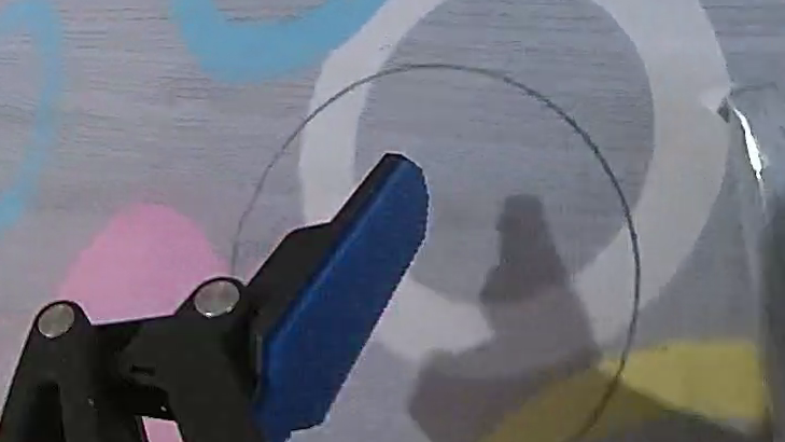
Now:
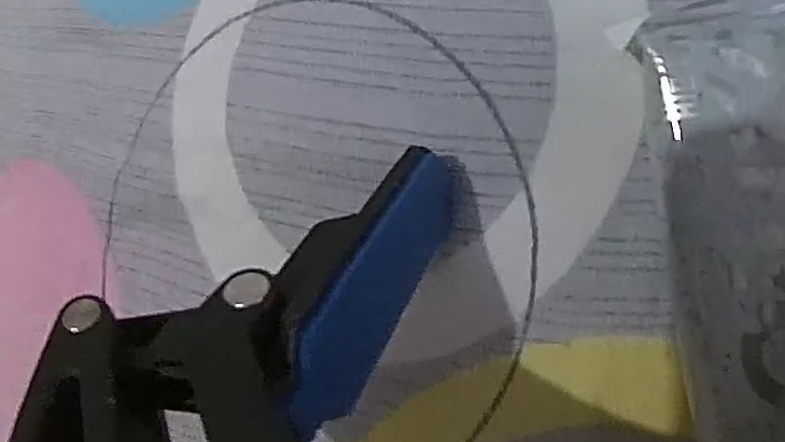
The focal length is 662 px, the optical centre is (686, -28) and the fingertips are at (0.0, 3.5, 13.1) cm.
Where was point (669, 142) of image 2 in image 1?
[752, 185]
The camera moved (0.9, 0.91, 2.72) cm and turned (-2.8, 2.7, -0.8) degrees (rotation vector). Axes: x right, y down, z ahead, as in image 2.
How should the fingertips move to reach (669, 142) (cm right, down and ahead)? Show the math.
Same point in image 1: (752, 185)
Lens distortion: too large to triangulate
Estimated depth ≈ 10.5 cm
Right of the camera = (x − centre x) × depth ÷ focal length = (669 − 686) × 10.5 ÷ 662 = -0.3 cm
Down from the camera = (y − centre y) × depth ÷ focal length = (142 − (-28)) × 10.5 ÷ 662 = 2.7 cm
From the fingertips = (right, down, depth) − fingertips = (-0.3, 2.7, 10.5) − (0.0, 3.5, 13.1) = (-0.3, -0.8, -2.6) cm
Would the fingertips close on that exact spot? maybe
